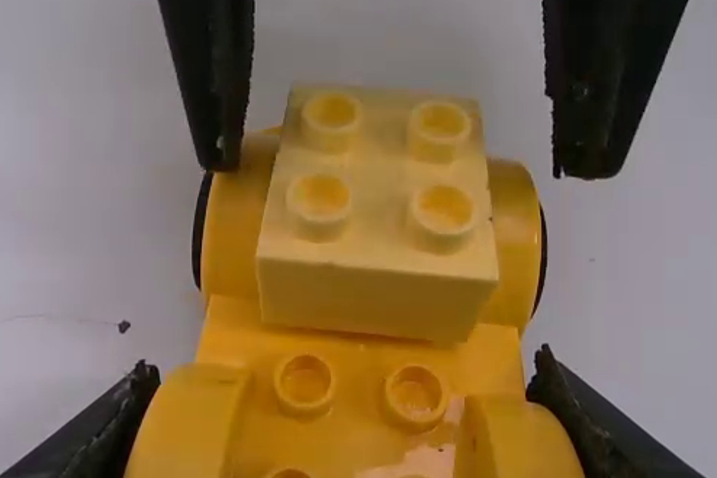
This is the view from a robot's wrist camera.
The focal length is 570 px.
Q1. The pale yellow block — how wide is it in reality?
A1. 3.3 cm.

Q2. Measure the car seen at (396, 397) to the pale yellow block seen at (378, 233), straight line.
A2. 2.6 cm.

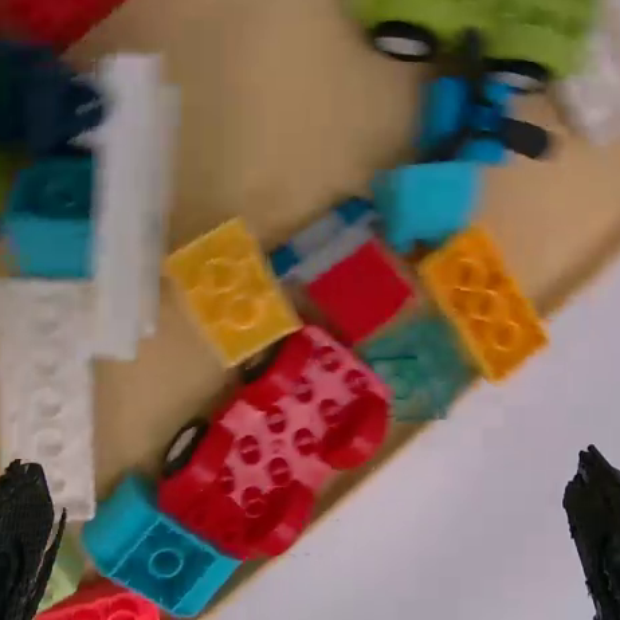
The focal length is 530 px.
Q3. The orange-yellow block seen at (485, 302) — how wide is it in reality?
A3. 3.3 cm.

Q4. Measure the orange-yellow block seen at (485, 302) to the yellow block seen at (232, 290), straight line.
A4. 10.6 cm.

